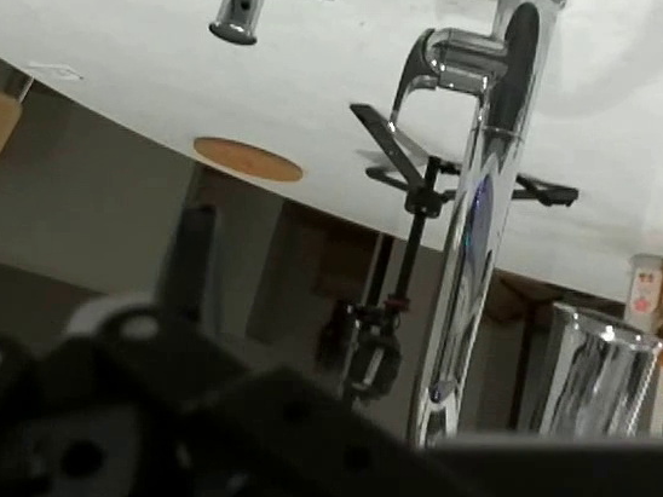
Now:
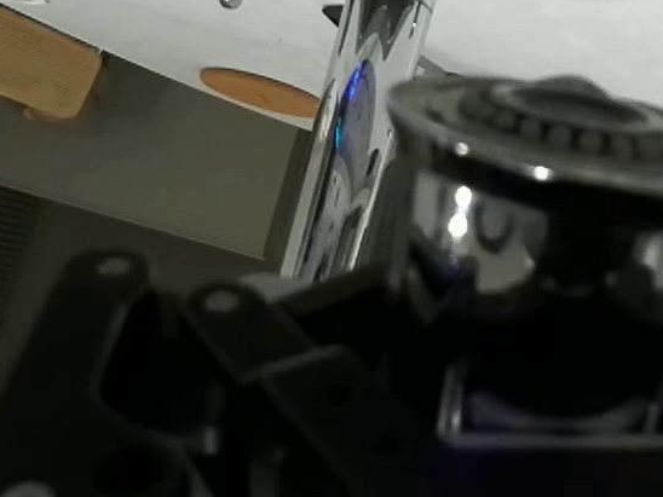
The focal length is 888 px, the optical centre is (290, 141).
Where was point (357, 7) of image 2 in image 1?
[480, 140]
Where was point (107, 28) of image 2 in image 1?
[126, 101]
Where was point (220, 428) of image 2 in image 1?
on the gripper
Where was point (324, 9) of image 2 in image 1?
[351, 106]
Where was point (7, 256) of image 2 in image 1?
out of view
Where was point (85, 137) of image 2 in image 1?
out of view
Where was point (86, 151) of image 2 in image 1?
out of view
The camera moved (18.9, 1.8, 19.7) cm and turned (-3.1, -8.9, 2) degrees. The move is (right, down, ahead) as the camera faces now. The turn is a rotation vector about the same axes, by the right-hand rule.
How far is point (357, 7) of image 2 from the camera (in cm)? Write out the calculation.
In image 1: (480, 140)
Lens distortion: small
Without the rotation = (480, 140) rotated by (3.1, 8.9, -2) degrees = (630, 81)
Shift in x = 630 - 357 = 273 px
Pixels from centre = 630 - 290 = 340 px
Depth = (focal length × move right - pixels from centre × move ahead) / shift = (888 × 18.9 - 340 × 19.7) / 273 = (16783.2 - 6698) / 273 = 10085.2 / 273 = 36.9 cm
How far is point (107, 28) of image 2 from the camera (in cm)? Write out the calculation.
In image 1: (126, 101)
Lens distortion: small
Without the rotation = (126, 101) rotated by (3.1, 8.9, -2) degrees = (263, 57)
Shift in x = 263 - 107 = 156 px
Pixels from centre = 263 - 290 = -27 px
Depth = (focal length × move right - pixels from centre × move ahead) / shift = (888 × 18.9 - (-27) × 19.7) / 156 = (16783.2 - (-531.9)) / 156 = 17315.1 / 156 = 111.0 cm
